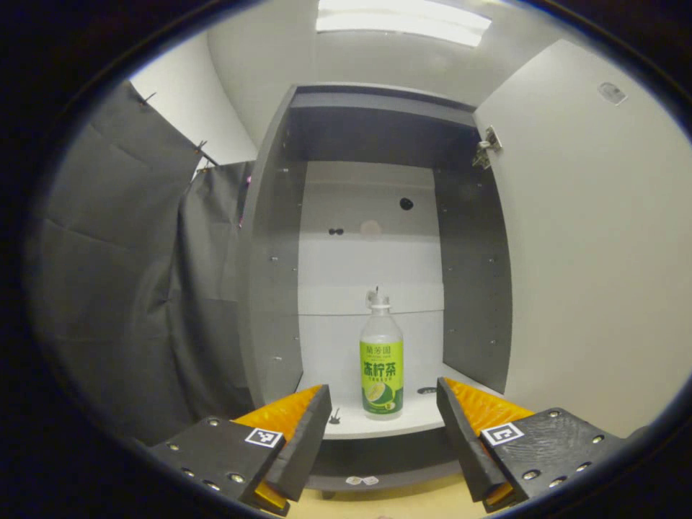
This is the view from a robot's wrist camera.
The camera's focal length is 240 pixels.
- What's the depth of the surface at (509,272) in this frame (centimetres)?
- The surface at (509,272) sits about 28.0 centimetres away.
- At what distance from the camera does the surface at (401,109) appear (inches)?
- Estimated at 14.0 inches.
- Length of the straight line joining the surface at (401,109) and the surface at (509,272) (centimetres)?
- roughly 39.9 centimetres
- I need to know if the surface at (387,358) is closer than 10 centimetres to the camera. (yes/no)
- No
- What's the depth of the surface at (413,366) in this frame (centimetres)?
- Somewhere near 49.1 centimetres.
